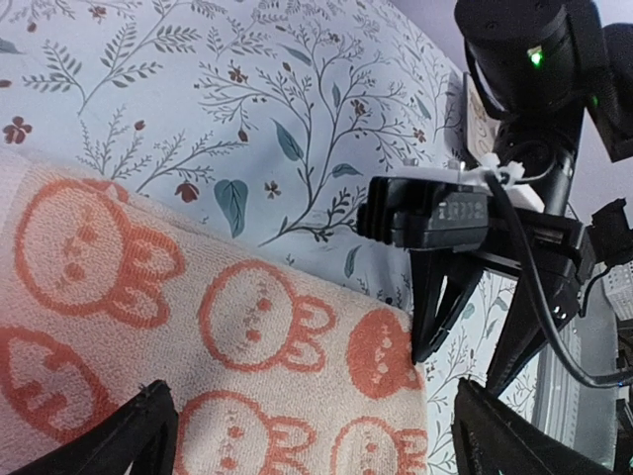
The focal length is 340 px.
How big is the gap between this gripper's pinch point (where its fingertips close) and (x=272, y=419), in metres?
0.05

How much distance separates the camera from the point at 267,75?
0.729 ft

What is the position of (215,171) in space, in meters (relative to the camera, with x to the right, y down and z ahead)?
(-0.053, -0.033, 0.175)

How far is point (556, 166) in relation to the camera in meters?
0.15

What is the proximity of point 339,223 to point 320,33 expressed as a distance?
0.20 metres

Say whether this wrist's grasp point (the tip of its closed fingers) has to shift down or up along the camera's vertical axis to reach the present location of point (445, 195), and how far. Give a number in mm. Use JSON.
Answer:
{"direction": "up", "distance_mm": 65}

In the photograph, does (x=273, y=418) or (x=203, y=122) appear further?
(x=203, y=122)

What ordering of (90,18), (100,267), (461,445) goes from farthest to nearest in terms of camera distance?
(90,18) → (100,267) → (461,445)

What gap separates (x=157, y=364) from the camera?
11.6 centimetres

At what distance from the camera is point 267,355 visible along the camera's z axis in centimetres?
14.2

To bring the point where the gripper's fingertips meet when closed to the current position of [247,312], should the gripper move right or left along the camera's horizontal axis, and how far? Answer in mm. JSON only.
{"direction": "left", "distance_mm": 29}

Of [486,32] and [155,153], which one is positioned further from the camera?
[155,153]

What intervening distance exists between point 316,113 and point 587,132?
579 mm

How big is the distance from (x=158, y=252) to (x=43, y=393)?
0.241 feet

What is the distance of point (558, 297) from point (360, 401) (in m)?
0.11

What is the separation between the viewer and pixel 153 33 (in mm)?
182

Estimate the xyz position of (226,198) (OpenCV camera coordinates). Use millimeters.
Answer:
(-46, -18, 173)

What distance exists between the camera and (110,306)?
110 millimetres

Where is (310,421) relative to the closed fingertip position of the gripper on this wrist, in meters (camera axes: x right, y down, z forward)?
(-0.002, 0.037, 0.049)

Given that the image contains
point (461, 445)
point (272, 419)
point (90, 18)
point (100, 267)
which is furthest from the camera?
point (90, 18)

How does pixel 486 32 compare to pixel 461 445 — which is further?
pixel 486 32

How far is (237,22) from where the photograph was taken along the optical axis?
8.93 inches

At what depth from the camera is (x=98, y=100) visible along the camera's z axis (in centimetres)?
14.8

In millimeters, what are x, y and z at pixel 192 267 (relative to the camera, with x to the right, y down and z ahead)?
(-49, 14, 131)

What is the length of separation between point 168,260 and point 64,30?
0.17 meters

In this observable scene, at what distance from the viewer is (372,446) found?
15.4 cm

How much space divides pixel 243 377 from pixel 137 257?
0.217 feet
